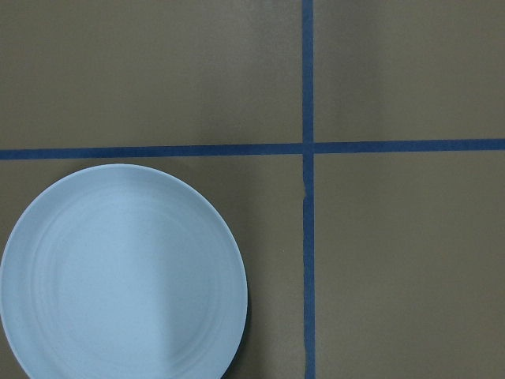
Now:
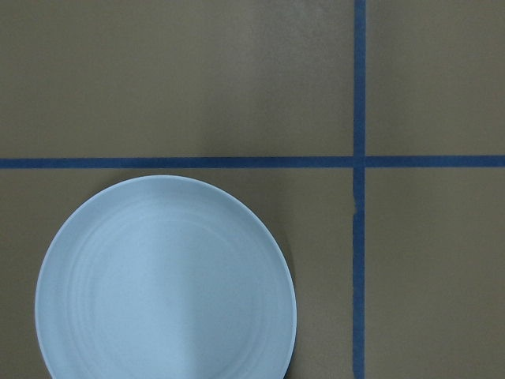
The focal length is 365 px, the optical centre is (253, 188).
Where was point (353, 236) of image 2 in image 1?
[303, 219]
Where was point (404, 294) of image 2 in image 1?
[351, 272]
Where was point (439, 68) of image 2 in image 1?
[382, 58]
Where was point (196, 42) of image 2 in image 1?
[150, 34]
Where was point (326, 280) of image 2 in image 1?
[278, 261]
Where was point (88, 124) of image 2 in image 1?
[47, 115]
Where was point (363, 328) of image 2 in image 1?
[313, 304]
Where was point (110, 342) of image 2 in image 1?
[73, 325]
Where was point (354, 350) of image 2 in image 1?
[305, 325]
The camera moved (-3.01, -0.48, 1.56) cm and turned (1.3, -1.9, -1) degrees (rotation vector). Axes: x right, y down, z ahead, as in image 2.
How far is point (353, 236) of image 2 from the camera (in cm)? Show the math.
Same point in image 1: (303, 219)
Lens distortion: small
With the camera's turn undone = (303, 219) rotated by (-1.3, 1.9, 1) degrees = (315, 229)
Shift in x = 315 - 353 = -38 px
Pixels from centre = 315 - 253 = 62 px
Depth = (focal length · move right - pixels from centre · move ahead) / shift = (365 · (-3.01) - 62 · 1.56) / (-38) = (-1098.65 - 96.72) / (-38) = -1195.37 / (-38) = 31.5 cm
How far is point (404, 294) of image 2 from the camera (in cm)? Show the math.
Same point in image 1: (351, 272)
Lens distortion: small
With the camera's turn undone = (351, 272) rotated by (-1.3, 1.9, 1) degrees = (363, 283)
Shift in x = 363 - 404 = -41 px
Pixels from centre = 363 - 253 = 110 px
Depth = (focal length · move right - pixels from centre · move ahead) / shift = (365 · (-3.01) - 110 · 1.56) / (-41) = (-1098.65 - 171.6) / (-41) = -1270.25 / (-41) = 31.0 cm
